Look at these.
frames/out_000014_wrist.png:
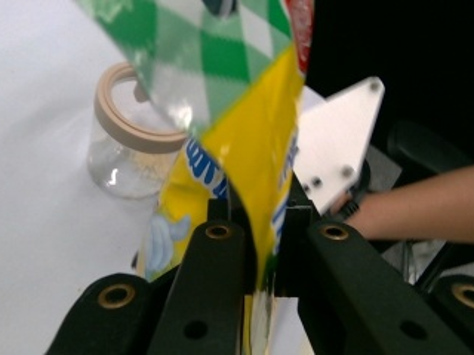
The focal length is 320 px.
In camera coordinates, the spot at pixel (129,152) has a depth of 28 cm.
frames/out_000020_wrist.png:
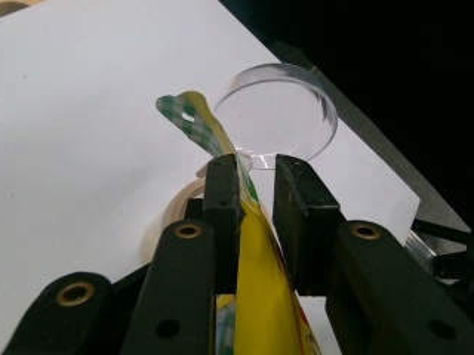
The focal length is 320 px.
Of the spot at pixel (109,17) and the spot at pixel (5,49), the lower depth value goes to the spot at pixel (5,49).
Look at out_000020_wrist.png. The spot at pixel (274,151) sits 23 cm from the camera.
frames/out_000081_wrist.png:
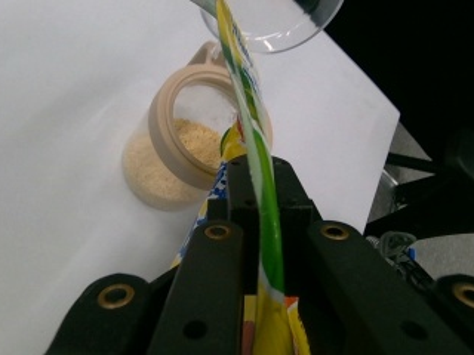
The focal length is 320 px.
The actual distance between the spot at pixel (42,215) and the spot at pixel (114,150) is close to 7 cm.
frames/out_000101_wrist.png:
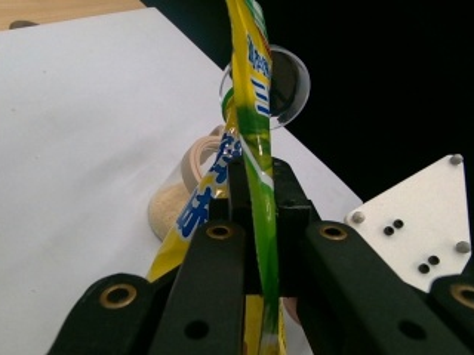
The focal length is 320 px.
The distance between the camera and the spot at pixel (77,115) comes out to 33 cm.
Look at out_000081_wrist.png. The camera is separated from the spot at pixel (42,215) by 21 cm.
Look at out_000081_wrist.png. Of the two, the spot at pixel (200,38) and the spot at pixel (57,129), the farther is the spot at pixel (200,38).
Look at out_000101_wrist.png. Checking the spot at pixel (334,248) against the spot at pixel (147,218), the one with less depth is the spot at pixel (334,248).
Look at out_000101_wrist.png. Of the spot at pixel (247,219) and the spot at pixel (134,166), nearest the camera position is the spot at pixel (247,219).
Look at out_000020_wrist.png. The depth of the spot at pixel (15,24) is 30 cm.
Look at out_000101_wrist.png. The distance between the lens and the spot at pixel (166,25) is 53 cm.
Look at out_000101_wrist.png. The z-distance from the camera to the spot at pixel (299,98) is 29 cm.
